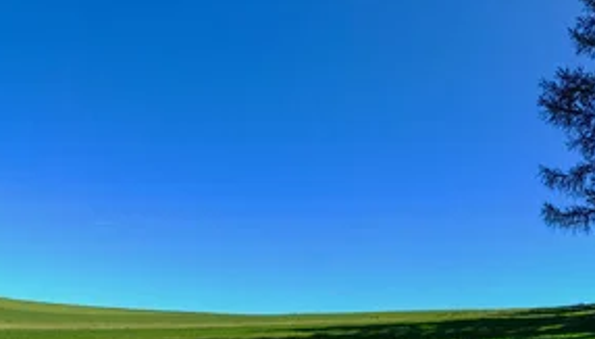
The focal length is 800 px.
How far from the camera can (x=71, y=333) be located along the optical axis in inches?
2292

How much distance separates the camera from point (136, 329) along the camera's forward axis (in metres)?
68.1

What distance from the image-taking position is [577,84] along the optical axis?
91.6ft

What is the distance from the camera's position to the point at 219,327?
234 ft

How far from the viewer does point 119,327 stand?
72.8 m

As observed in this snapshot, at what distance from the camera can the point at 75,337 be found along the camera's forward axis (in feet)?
171
